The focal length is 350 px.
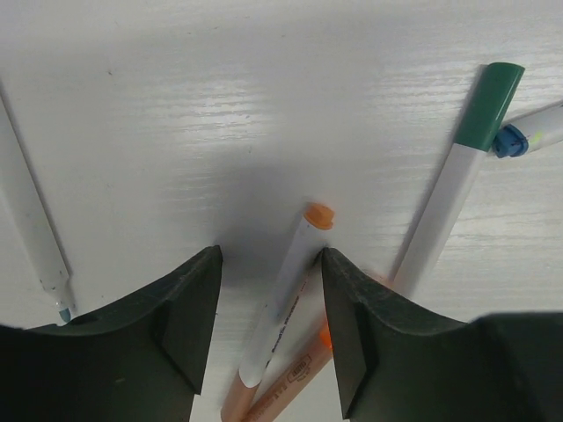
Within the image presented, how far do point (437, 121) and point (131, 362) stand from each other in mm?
126

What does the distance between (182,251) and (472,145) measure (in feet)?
0.406

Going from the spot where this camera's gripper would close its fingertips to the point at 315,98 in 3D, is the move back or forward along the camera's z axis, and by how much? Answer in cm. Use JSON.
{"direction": "back", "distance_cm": 2.1}

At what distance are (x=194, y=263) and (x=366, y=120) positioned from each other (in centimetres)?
8.2

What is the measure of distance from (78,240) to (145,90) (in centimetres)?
7.2

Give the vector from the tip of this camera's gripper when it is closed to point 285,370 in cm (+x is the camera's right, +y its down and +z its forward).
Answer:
(0.7, 6.0, 2.0)

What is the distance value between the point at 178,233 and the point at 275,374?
0.086 m

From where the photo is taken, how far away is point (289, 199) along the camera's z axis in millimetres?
142

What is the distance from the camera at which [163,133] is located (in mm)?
134

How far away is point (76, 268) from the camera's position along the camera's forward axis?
6.07 inches

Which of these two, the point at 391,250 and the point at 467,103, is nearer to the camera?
the point at 467,103

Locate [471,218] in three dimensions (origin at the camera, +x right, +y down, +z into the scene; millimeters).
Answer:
(78, 1, 143)

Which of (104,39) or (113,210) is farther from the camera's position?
(113,210)

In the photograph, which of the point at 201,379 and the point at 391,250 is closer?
the point at 201,379

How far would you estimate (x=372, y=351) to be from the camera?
0.065 m

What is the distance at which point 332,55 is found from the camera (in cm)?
12.4

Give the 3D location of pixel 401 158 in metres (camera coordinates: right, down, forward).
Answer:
(0.046, -0.023, 0.135)

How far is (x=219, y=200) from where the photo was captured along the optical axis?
0.467 ft

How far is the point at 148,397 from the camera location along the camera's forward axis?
0.238ft

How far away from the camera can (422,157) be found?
0.442 feet

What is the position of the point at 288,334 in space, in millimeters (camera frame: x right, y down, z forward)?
(2, 56, 163)

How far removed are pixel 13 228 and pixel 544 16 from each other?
8.74 inches

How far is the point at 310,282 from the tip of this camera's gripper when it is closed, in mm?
23

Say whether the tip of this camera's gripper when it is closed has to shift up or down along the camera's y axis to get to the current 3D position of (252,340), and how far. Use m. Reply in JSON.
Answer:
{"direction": "down", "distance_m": 0.042}

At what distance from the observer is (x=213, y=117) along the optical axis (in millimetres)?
132
